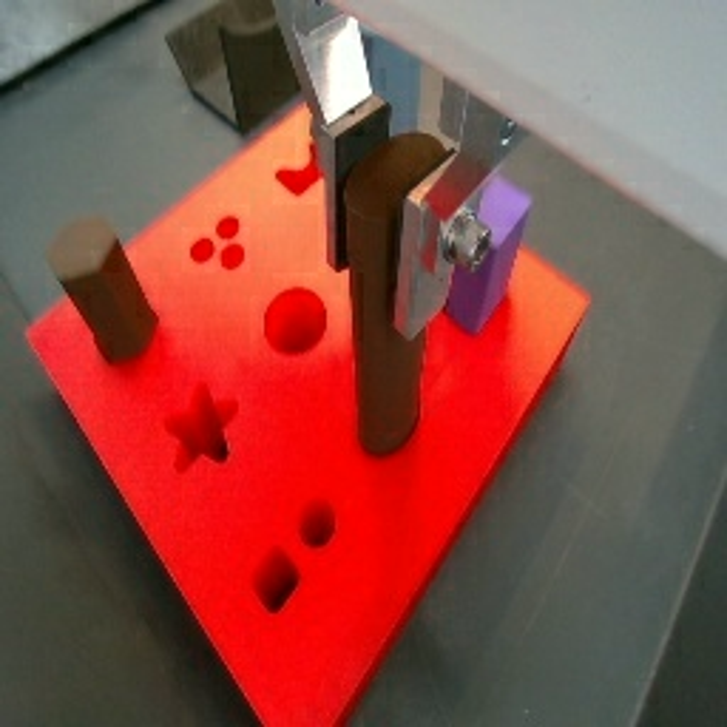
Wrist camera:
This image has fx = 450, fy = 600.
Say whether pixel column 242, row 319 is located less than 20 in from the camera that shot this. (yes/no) Yes.
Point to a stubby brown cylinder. column 100, row 291
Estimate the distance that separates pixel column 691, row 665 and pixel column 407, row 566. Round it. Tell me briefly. Just about 5 in.
